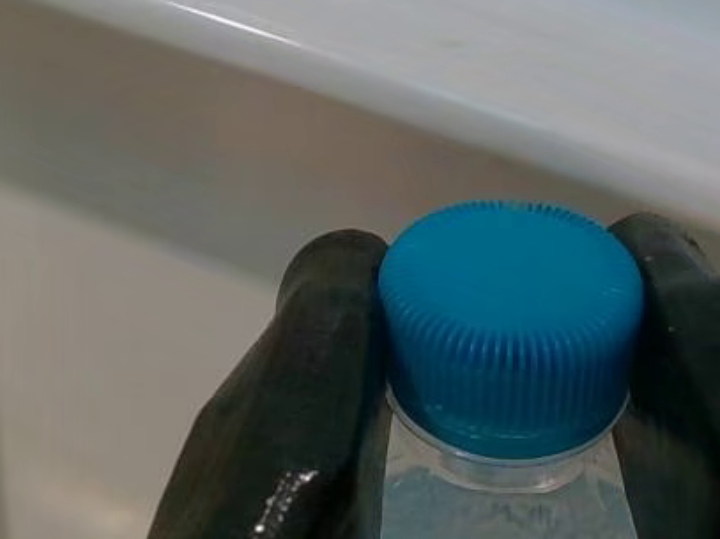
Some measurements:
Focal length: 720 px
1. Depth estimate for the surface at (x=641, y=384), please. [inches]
About 3.0 inches.
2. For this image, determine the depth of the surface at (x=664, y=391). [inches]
Estimated at 2.7 inches.
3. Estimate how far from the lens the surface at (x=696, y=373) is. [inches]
About 2.5 inches from the camera.
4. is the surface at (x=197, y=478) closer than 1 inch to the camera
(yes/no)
No.
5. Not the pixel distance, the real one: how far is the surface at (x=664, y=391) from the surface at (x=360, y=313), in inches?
approx 1.3 inches
